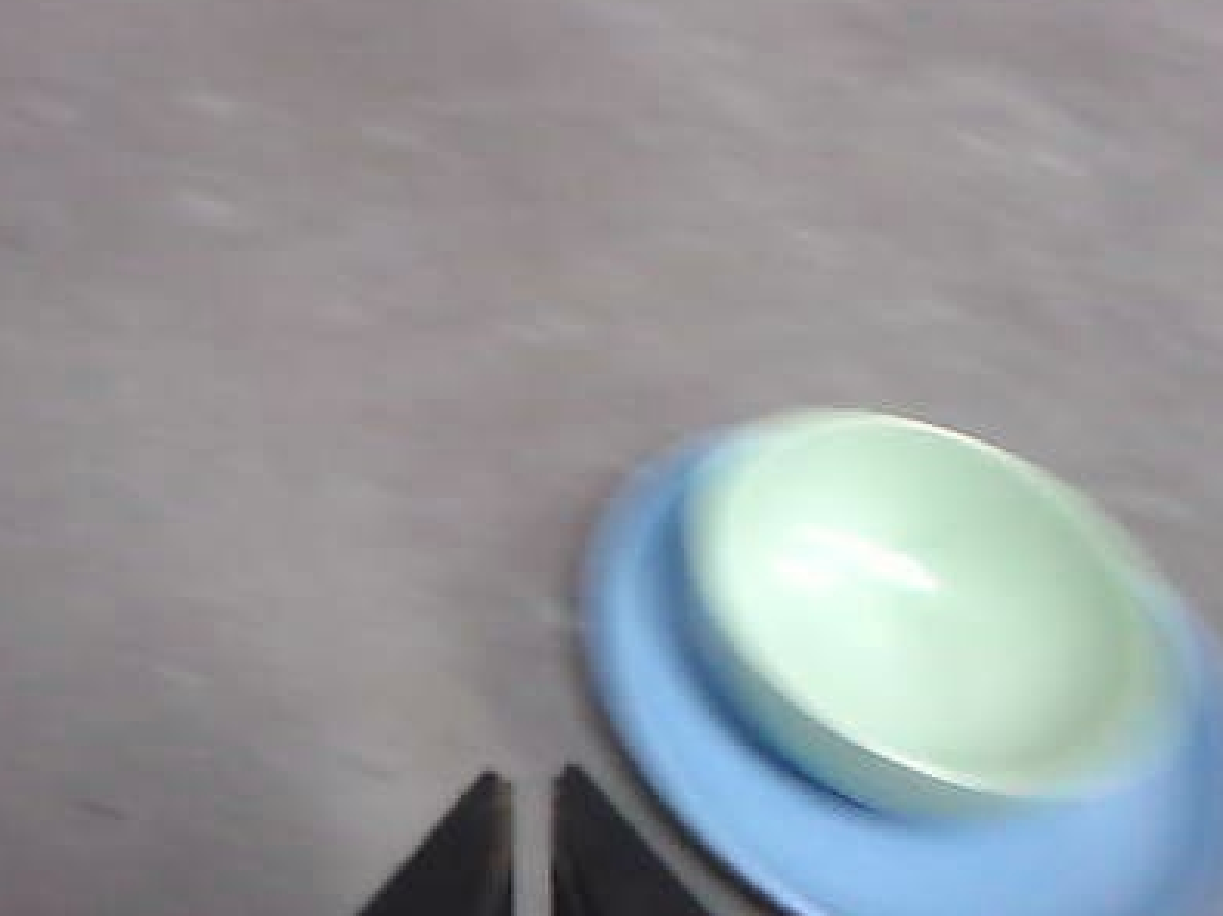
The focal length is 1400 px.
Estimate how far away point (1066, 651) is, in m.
0.447
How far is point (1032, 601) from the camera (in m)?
0.463
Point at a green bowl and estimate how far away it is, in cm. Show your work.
Pixel: (921, 614)
Endpoints: (695, 612), (1144, 612)
Size in the image = 1144 - 695 = 449 px
Actual size ~ 14.2 cm
Depth = focal length * actual size / size in the image = 1400 * 14.2 / 449 = 44.3 cm
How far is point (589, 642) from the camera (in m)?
0.446
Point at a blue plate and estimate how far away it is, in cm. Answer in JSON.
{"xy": [1091, 898], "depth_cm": 40.2}
